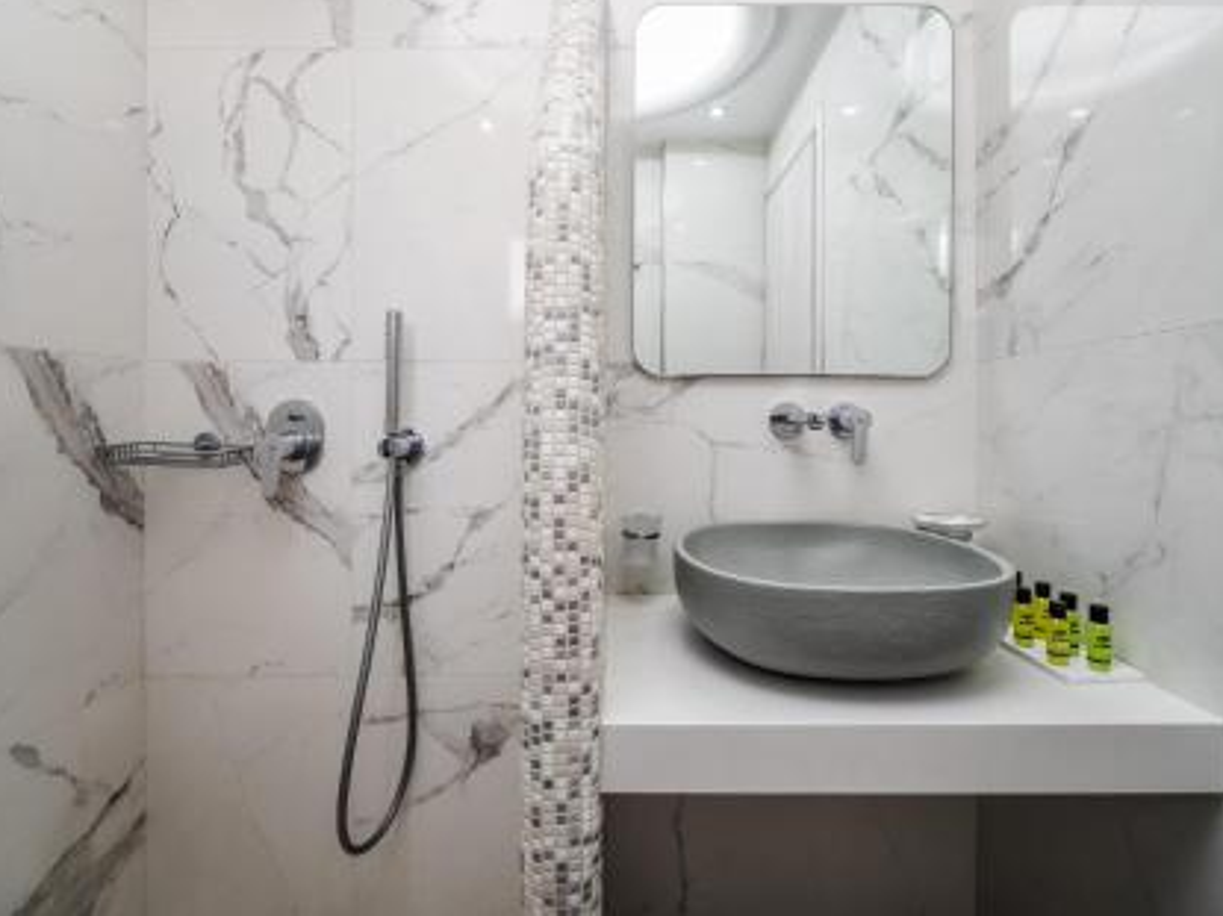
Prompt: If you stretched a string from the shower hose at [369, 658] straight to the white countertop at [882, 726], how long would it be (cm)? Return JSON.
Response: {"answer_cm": 81.9}

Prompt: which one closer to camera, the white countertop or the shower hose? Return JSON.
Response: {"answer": "white countertop"}

